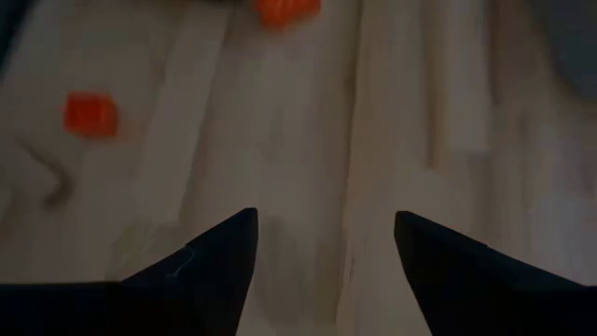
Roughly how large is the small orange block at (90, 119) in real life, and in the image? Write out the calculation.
Real size ~ 4.1 cm
Opposite edges: (89, 137), (94, 92)
Size in the image = sqrt((94 - 89)**2 + (137 - 92)**2) = 45 px
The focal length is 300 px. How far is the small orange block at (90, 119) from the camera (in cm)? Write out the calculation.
Depth = focal length * real size / size in the image = 300 * 4.1 / 45 = 27.3 cm
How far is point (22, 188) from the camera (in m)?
0.26
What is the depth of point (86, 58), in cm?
30.1
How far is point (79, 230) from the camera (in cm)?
25.0
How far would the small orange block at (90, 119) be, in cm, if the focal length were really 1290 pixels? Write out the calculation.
Depth = focal length * real size / size in the image = 1290 * 4.1 / 45 = 117.5 cm
